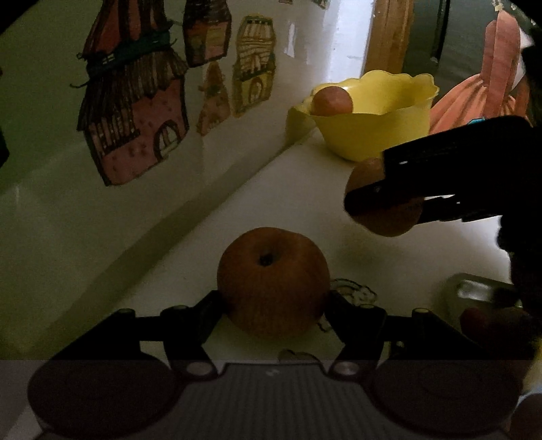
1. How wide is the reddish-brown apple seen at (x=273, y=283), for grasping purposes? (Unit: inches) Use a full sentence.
Measured across, the reddish-brown apple seen at (x=273, y=283) comes to 2.4 inches.
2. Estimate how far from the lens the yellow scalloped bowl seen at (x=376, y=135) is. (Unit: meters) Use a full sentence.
Looking through the camera, the yellow scalloped bowl seen at (x=376, y=135) is about 0.273 meters away.
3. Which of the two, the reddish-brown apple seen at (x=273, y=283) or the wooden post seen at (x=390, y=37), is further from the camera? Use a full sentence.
Of the two, the reddish-brown apple seen at (x=273, y=283) and the wooden post seen at (x=390, y=37), the farther is the wooden post.
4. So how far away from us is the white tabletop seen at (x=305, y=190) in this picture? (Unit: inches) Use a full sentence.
In this image, the depth of the white tabletop seen at (x=305, y=190) is roughly 11.1 inches.
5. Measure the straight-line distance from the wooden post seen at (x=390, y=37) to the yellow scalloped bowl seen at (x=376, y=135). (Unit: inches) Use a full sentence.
The straight-line distance between the wooden post seen at (x=390, y=37) and the yellow scalloped bowl seen at (x=376, y=135) is 11.3 inches.
